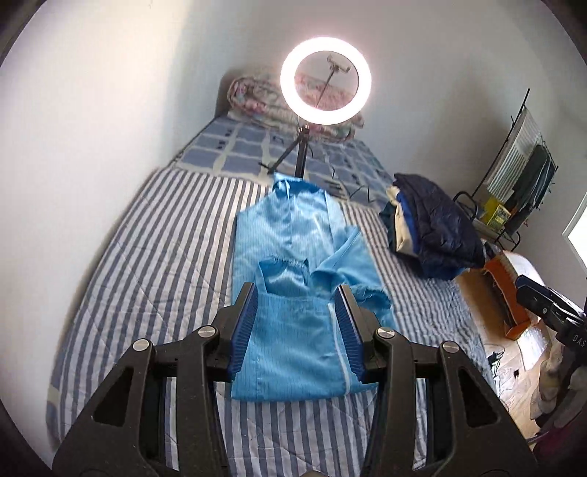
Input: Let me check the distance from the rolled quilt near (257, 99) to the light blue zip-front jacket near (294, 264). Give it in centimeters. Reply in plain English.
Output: As the crow flies, the rolled quilt near (257, 99) to the light blue zip-front jacket near (294, 264) is 96.9 centimeters.
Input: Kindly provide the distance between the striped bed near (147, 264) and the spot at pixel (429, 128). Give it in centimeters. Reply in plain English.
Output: The striped bed near (147, 264) and the spot at pixel (429, 128) sit about 209.9 centimeters from each other.
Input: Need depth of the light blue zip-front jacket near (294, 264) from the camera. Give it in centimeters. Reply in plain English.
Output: The camera is separated from the light blue zip-front jacket near (294, 264) by 42.9 centimeters.
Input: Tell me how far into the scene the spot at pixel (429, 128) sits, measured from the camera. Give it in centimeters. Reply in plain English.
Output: The estimated depth of the spot at pixel (429, 128) from the camera is 155.1 centimeters.
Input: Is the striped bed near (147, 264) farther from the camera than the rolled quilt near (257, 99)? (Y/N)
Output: N.
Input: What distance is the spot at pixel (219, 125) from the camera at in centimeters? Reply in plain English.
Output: Along the camera's viewing axis, the spot at pixel (219, 125) is 98.3 centimeters out.
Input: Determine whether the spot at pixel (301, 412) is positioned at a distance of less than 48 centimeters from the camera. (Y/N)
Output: Y.
